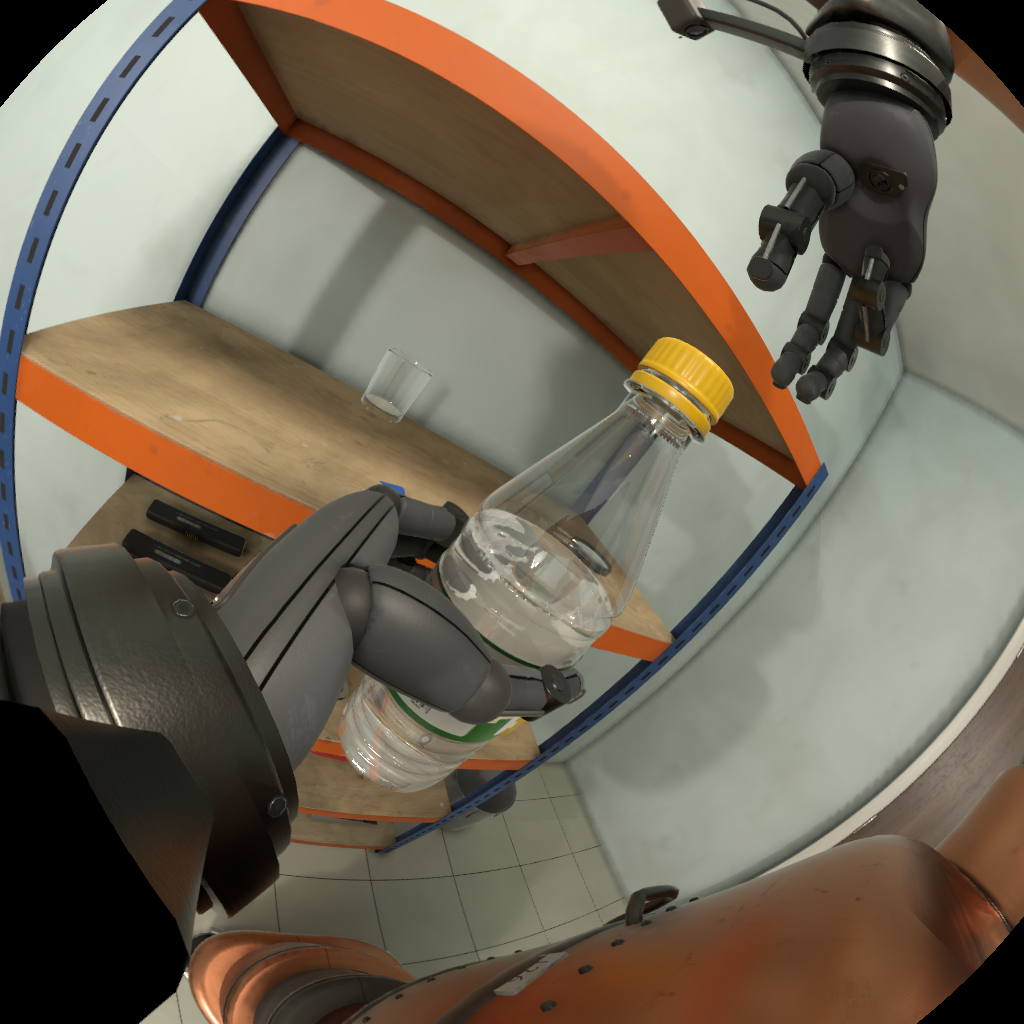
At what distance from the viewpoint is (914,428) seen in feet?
3.161

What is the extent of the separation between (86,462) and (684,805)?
214.8 cm

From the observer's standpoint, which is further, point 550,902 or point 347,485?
point 550,902

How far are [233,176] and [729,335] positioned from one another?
0.727 metres

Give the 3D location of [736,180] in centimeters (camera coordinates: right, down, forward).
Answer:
(48.7, -71.9, 53.6)

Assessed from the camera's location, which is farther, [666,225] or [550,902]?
[550,902]

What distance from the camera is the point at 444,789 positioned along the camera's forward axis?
2.657 ft

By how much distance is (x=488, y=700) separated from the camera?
8.6 centimetres

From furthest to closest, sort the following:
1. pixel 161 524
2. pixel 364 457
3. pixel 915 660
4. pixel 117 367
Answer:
pixel 915 660 > pixel 161 524 > pixel 364 457 > pixel 117 367

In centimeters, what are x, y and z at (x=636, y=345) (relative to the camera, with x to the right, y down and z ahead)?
(22.3, -29.8, 63.8)

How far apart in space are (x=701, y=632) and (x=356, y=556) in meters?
1.598

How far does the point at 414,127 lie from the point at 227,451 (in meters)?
0.385

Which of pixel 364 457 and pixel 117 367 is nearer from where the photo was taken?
pixel 117 367

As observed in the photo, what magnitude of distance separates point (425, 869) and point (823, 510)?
1.977m

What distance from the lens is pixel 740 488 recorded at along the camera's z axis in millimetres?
1012

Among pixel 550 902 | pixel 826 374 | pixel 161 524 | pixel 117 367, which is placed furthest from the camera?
pixel 550 902

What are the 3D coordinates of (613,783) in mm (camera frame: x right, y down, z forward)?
(467, 1248, 1469)

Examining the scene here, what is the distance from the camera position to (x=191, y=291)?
0.409 meters

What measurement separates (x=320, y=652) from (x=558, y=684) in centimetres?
7.5

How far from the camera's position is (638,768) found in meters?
1.420

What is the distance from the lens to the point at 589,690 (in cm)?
134.6

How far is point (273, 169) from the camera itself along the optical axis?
355 mm

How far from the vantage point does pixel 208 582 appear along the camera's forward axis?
0.476 meters
